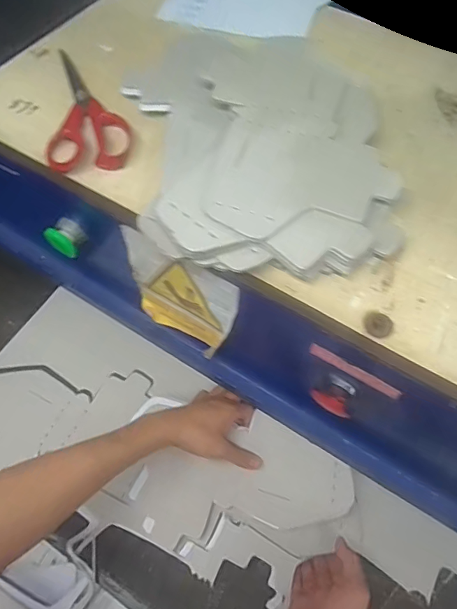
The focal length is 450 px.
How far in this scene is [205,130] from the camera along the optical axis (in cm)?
43.9

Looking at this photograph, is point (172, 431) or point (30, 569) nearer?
point (172, 431)

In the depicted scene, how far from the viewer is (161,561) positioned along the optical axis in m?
0.561

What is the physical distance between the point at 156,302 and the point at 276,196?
0.204m

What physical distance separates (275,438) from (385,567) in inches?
7.80

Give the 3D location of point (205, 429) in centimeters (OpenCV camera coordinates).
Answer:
(-2.8, 14.7, 53.6)

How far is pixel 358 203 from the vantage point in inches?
15.41

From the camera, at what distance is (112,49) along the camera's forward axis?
0.543 metres

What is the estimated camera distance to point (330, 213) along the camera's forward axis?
385 millimetres

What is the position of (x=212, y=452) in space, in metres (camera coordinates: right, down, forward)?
(-0.019, 0.175, 0.536)

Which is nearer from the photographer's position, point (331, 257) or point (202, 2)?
point (331, 257)

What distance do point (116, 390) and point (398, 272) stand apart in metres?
0.439

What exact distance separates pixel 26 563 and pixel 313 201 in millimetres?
560

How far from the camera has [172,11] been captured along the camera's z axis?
0.580 m

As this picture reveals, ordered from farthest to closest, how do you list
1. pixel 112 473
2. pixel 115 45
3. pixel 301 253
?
pixel 115 45
pixel 112 473
pixel 301 253

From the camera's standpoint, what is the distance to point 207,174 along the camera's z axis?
1.318ft

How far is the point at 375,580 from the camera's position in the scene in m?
0.549

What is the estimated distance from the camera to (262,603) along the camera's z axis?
0.538m

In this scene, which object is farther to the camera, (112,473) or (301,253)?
(112,473)

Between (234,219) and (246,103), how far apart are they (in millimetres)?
147

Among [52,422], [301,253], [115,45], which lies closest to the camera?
[301,253]

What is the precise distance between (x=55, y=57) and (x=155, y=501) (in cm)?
55.3

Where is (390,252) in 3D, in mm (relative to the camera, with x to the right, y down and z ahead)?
(140, -45, 392)
